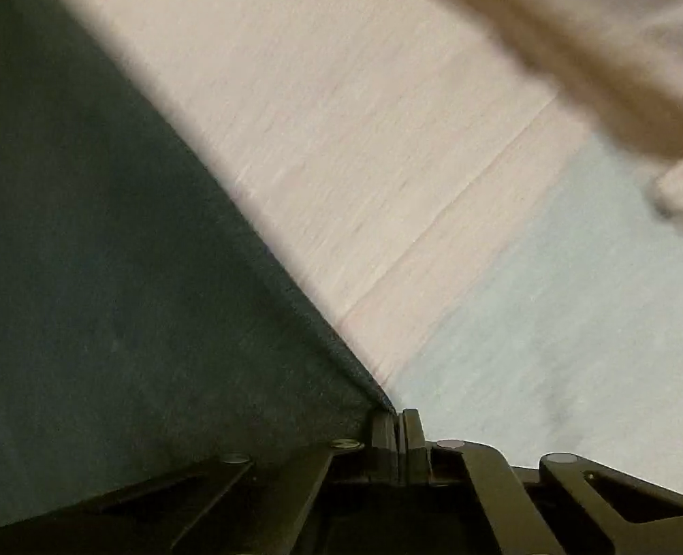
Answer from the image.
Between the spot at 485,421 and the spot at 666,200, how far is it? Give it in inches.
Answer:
Approximately 7.6 inches
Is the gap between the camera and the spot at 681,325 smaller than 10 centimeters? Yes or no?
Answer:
No
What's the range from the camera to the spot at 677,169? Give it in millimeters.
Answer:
Approximately 265 millimeters
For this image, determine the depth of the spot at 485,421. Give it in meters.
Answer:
Approximately 0.204 meters
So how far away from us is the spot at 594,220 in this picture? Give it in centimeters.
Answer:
Approximately 25.7 centimeters
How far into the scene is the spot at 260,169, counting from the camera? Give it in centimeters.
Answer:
Approximately 23.4 centimeters
